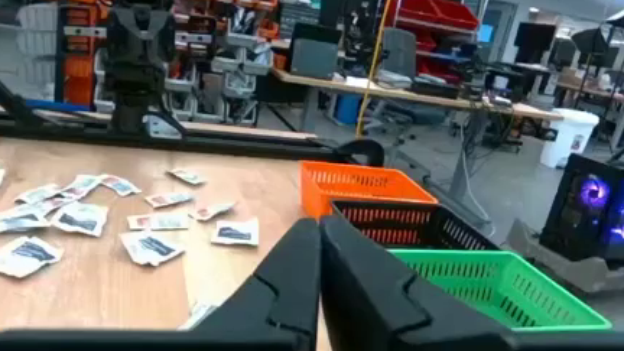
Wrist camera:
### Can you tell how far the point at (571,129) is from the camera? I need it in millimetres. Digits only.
4092

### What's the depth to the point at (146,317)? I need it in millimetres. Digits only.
355

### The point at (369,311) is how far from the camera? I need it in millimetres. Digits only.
71

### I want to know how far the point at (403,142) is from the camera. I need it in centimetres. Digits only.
413.3

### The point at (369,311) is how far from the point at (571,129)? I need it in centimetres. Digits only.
457.7

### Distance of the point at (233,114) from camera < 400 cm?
yes

